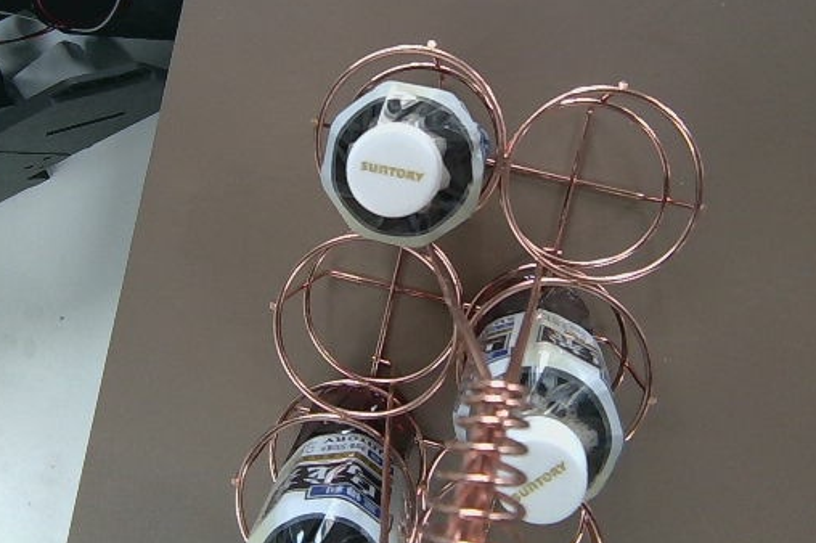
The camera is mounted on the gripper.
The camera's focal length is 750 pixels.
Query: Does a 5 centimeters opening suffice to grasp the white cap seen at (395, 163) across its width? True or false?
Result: true
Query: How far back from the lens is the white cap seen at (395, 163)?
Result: 24.4 centimeters
